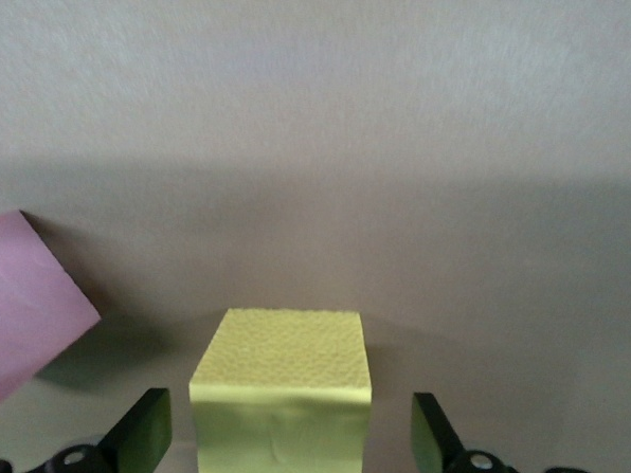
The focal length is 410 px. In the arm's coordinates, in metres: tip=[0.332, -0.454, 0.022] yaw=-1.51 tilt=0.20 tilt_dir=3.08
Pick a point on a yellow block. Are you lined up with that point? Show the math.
Yellow block: pixel (282, 406)
Spot straight below the gripper: (292, 413)
Error right in the picture ≈ 0.000 m
Error up in the picture ≈ 0.023 m
Picture right, in the arm's axes = (cos(yaw), sin(yaw)) = (cos(-1.51), sin(-1.51)) = (0.061, -0.998)
Picture up, in the arm's axes = (-sin(yaw), cos(yaw)) = (0.998, 0.061)
Move = error right · picture right + error up · picture up = 0.000 · (0.061, -0.998) + 0.023 · (0.998, 0.061) = (0.023, 0.001) m
New position = tip + move = (0.332, -0.454) + (0.023, 0.001) = (0.355, -0.453) m
Length of the move = √(0.023² + 0.001²) = 0.023 m
Lined up (within 0.02 m)? 0.023 ≥ 0.02, so no
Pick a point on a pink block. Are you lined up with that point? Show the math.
Pink block: pixel (23, 307)
Spot straight below the gripper: (292, 413)
Error right in the picture ≈ -0.098 m
Error up in the picture ≈ 0.048 m
Picture right, in the arm's axes = (cos(yaw), sin(yaw)) = (cos(-1.51), sin(-1.51)) = (0.061, -0.998)
Picture up, in the arm's axes = (-sin(yaw), cos(yaw)) = (0.998, 0.061)
Move = error right · picture right + error up · picture up = -0.098 · (0.061, -0.998) + 0.048 · (0.998, 0.061) = (0.042, 0.101) m
New position = tip + move = (0.332, -0.454) + (0.042, 0.101) = (0.374, -0.353) m
Length of the move = √(0.042² + 0.101²) = 0.109 m
Lined up (within 0.02 m)? 0.109 ≥ 0.02, so no
